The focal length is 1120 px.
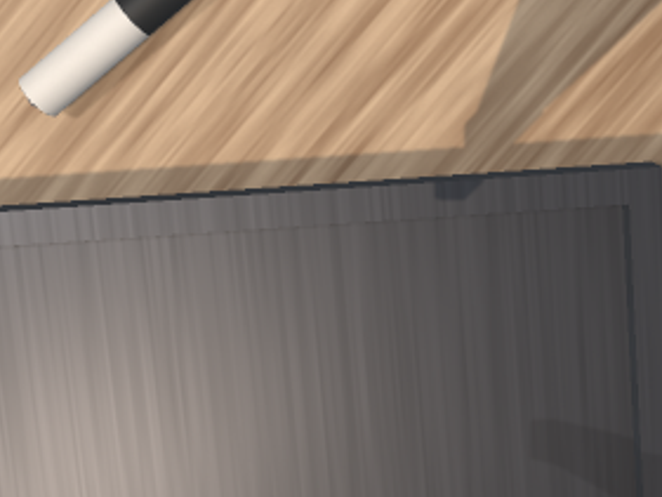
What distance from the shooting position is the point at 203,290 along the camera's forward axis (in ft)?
0.826

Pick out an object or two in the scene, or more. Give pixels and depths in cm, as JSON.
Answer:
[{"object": "tray", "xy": [272, 465], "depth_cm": 25.6}, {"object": "battery", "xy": [114, 31], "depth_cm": 23.8}]

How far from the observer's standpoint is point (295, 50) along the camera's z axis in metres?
0.244

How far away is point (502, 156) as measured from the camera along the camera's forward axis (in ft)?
0.794

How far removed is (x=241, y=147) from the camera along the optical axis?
0.816 ft

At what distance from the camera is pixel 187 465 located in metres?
0.259

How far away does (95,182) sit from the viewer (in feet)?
0.833

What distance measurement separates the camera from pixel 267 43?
0.244 metres

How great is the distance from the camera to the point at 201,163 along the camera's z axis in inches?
9.86
